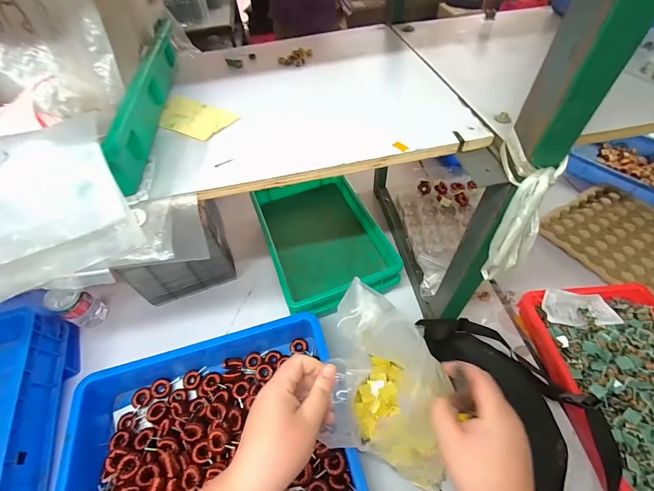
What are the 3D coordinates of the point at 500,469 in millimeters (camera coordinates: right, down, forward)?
(153, 197, 266)

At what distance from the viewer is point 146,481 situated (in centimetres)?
48.1

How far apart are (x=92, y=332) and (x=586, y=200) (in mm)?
1342

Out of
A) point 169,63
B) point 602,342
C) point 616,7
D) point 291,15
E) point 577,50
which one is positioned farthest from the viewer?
point 291,15

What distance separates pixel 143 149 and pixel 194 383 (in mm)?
461

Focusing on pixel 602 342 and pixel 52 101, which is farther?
pixel 602 342

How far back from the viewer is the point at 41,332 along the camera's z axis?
1.918ft

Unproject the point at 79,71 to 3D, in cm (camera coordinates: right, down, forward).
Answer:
(-27.1, -19.0, 33.1)

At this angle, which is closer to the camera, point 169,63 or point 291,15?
point 169,63

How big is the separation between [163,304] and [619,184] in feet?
4.234

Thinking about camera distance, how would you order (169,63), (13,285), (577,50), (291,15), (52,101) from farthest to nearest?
(291,15)
(169,63)
(52,101)
(13,285)
(577,50)

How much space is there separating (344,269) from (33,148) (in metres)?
0.558

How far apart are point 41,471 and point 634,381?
1.023 metres

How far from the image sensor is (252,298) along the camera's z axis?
28.21 inches

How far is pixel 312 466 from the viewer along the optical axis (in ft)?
1.509

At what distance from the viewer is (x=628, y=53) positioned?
229 millimetres

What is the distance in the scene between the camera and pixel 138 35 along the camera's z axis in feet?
1.414

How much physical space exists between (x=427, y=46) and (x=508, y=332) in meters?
0.570

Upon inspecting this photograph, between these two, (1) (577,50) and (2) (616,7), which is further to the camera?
(1) (577,50)

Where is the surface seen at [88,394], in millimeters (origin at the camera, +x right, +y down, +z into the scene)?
(-418, 261, 530)

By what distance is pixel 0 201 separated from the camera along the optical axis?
24.5 centimetres

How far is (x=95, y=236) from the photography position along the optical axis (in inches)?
10.26

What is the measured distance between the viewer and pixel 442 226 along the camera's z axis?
0.772 metres
